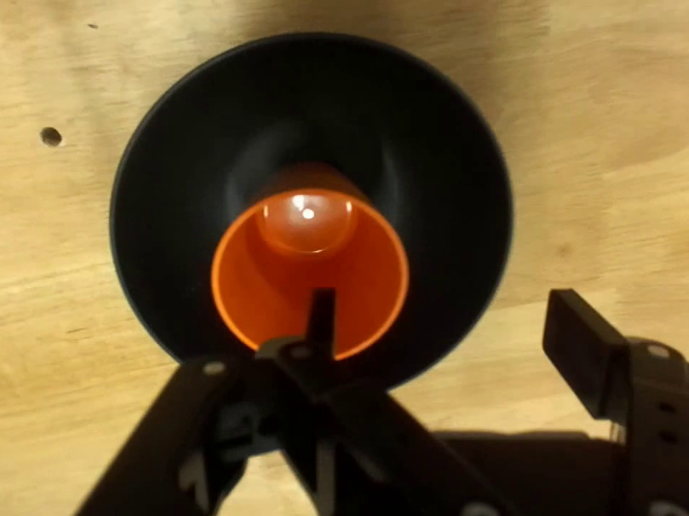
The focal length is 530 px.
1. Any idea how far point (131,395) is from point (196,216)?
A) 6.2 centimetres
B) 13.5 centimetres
B)
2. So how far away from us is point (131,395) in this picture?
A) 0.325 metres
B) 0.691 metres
A)
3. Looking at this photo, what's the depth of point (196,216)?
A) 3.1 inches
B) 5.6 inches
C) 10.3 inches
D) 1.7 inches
C)
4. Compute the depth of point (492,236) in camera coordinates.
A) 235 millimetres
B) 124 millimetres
A)
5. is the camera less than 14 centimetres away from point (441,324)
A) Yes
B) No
B)
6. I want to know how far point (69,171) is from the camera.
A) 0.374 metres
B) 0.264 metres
B)
